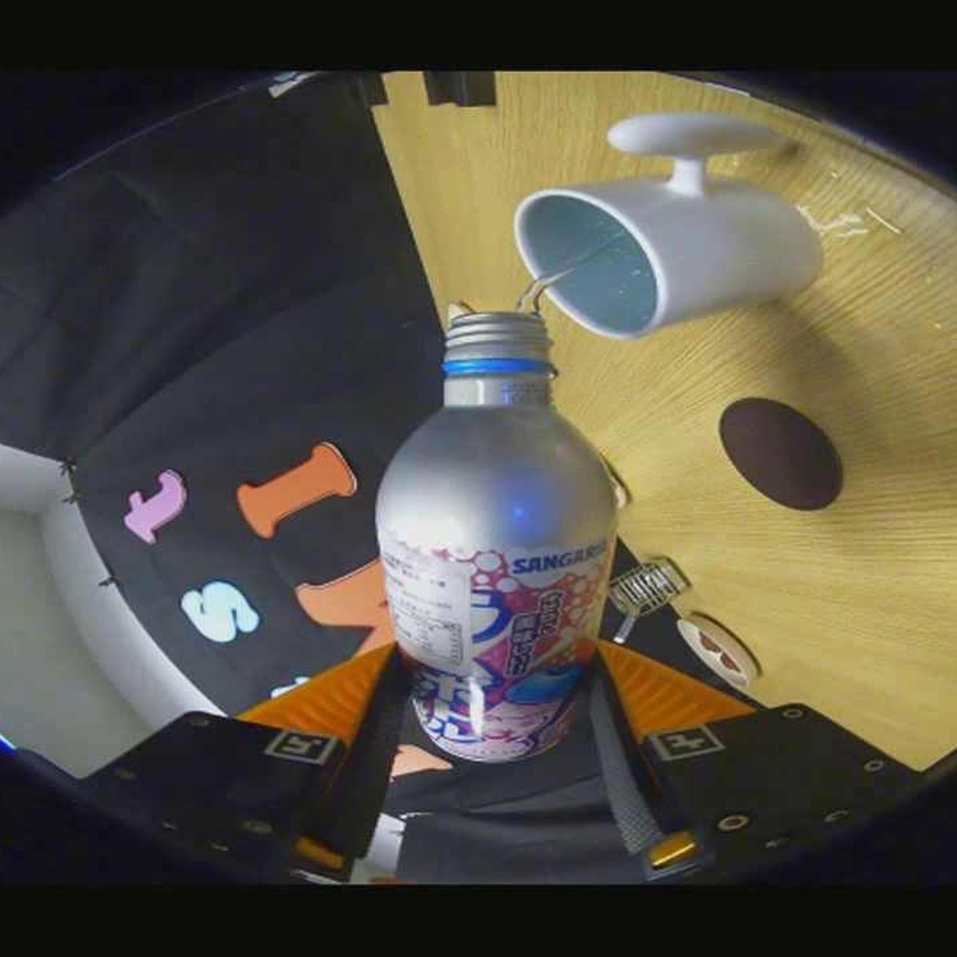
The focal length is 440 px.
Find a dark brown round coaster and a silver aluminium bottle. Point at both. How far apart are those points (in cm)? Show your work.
Dark brown round coaster: pixel (779, 452), depth ≈ 18.3 cm
Silver aluminium bottle: pixel (496, 532), depth ≈ 9.1 cm
Gap in the image plane ≈ 15.2 cm
Depth gap = 18.3 − 9.1 = 9.2 cm
Distance = √(gap in the image plane² + depth gap²) = √(15.2² + 9.2²) = 17.8 cm
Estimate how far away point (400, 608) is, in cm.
11.2
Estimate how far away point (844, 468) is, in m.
0.142
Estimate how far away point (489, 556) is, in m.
0.092
